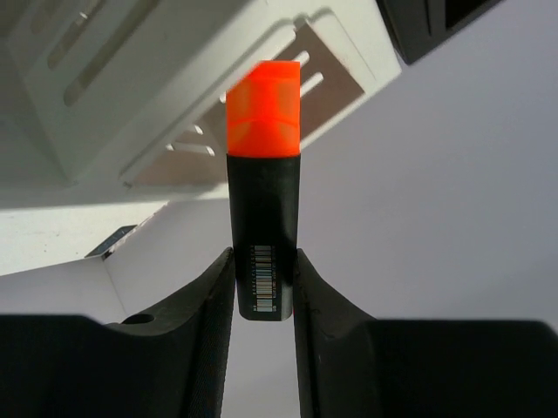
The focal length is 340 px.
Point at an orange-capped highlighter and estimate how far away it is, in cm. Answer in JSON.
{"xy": [264, 102], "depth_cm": 11.2}
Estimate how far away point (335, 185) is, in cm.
44.7
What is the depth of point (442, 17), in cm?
11.8
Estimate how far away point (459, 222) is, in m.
0.387
